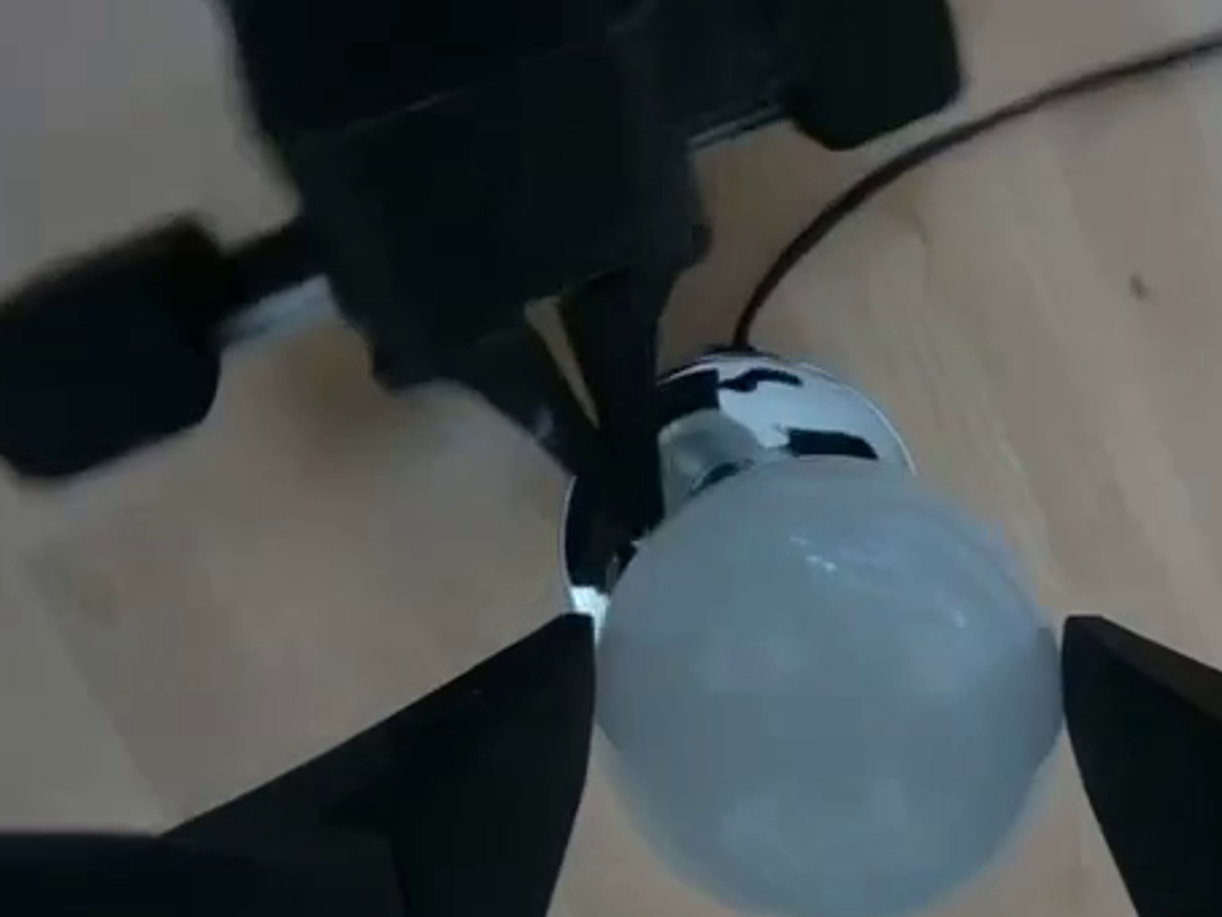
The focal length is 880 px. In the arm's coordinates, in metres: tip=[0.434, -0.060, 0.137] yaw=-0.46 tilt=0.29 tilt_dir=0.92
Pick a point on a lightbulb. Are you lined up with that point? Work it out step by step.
Lightbulb: pixel (823, 685)
Going straight down, the gripper lands at: (826, 642)
Gap right in the picture ≈ 0.000 m
Gap up in the picture ≈ -0.004 m
Picture right, in the arm's axes = (cos(yaw), sin(yaw)) = (cos(-0.46), sin(-0.46)) = (0.896, -0.444)
Picture up, in the arm's axes = (-sin(yaw), cos(yaw)) = (0.444, 0.896)
Move = gap right × picture right + gap up × picture up = 0.000 × (0.896, -0.444) + (-0.004) × (0.444, 0.896) = (-0.002, -0.004) m
Goal = tip + move = (0.434, -0.060) + (-0.002, -0.004) = (0.432, -0.064) m
Distance to move = √((-0.002)² + (-0.004)²) = 0.004 m
Lined up (within 0.02 m)? 0.004 < 0.02, so yes
